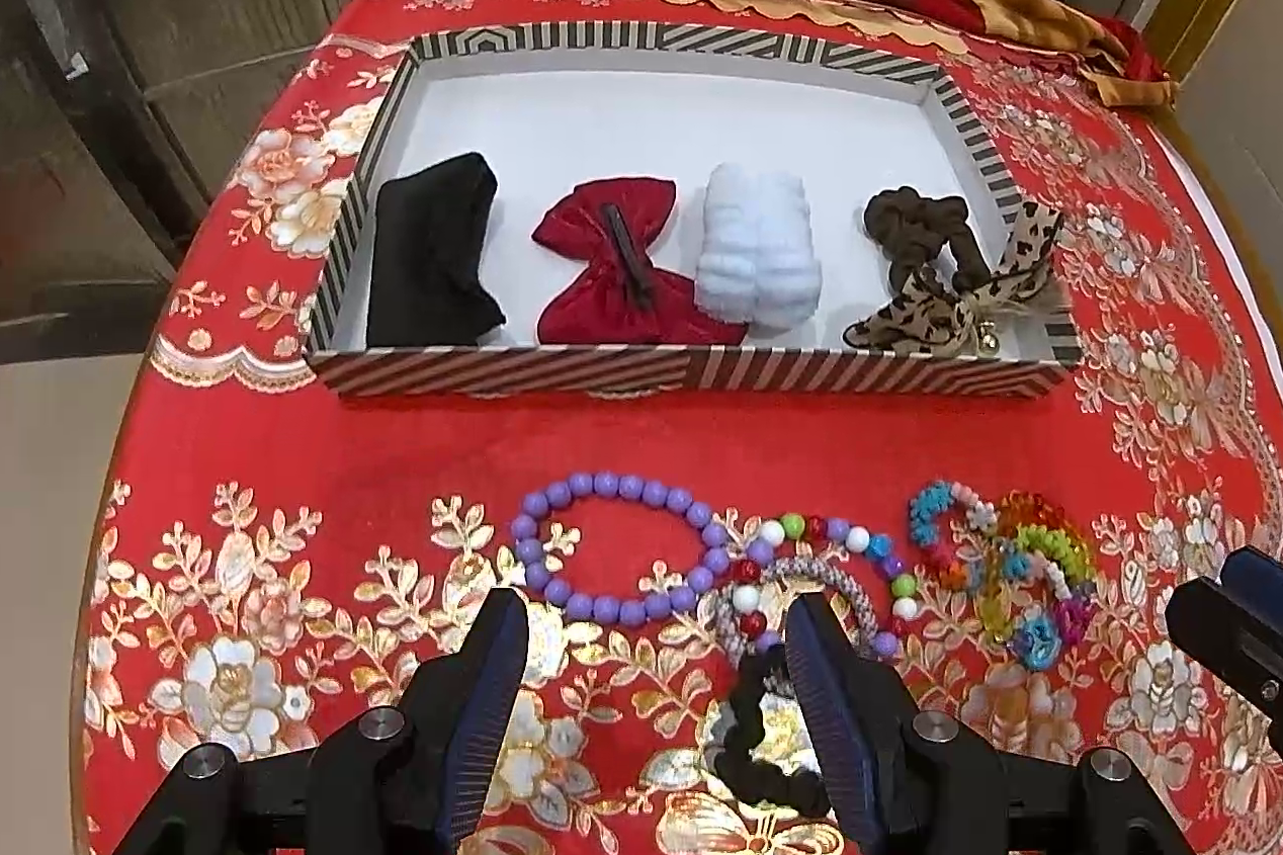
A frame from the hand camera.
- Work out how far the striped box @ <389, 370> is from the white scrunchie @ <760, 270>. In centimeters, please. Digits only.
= 14.6
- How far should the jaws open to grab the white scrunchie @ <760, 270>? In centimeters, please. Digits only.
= 4.4
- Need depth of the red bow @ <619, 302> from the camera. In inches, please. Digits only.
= 9.6
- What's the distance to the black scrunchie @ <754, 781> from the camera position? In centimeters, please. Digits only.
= 19.3
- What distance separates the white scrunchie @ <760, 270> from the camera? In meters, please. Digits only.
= 0.229
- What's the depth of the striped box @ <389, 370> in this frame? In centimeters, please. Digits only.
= 21.9
